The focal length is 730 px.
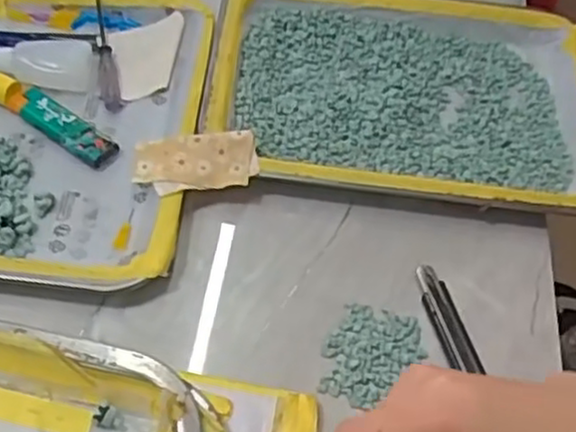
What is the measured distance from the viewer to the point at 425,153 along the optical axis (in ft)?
1.618

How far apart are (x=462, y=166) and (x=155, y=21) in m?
0.251

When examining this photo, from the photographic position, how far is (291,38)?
0.555m

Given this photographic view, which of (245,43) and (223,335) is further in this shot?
(245,43)

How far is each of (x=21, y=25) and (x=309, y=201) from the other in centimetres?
26.2

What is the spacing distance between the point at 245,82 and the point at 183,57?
1.95 inches

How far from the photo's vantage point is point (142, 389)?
34.4cm

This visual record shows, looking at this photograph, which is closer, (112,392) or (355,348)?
(112,392)

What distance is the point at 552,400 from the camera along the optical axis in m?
0.287

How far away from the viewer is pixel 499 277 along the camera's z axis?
44.4 cm

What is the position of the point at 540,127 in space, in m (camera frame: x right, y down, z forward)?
(0.174, -0.061, 0.529)

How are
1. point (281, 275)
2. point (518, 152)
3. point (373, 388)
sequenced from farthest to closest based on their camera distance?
1. point (518, 152)
2. point (281, 275)
3. point (373, 388)

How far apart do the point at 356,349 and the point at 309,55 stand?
24.5 cm

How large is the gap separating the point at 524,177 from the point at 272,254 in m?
0.178

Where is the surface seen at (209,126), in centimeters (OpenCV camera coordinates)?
(-5.2, -5.9, 48.0)

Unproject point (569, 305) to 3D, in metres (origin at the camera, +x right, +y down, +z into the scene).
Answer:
(0.336, 0.109, 0.912)

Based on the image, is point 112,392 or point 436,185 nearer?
point 112,392

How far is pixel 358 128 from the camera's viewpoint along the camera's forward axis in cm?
49.3

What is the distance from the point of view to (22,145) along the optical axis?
46.4 centimetres

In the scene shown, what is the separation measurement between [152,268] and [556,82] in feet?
1.117

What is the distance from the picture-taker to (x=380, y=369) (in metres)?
0.391

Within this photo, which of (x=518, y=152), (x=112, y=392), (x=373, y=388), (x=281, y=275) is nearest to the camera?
(x=112, y=392)

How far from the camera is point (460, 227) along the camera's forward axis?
46.8 cm
